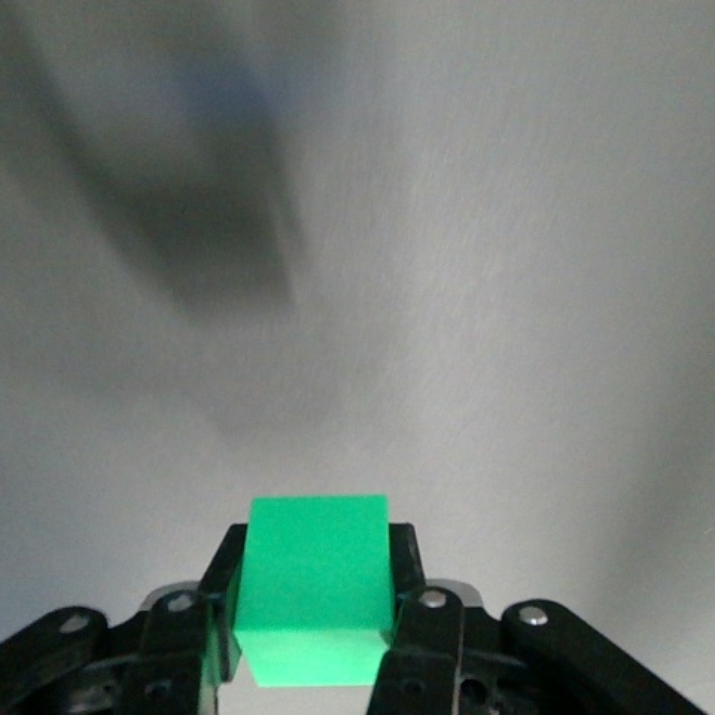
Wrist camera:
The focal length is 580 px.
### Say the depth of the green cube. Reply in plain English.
Approximately 5.1 inches.

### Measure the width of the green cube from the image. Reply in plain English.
I'd estimate 1.3 inches.

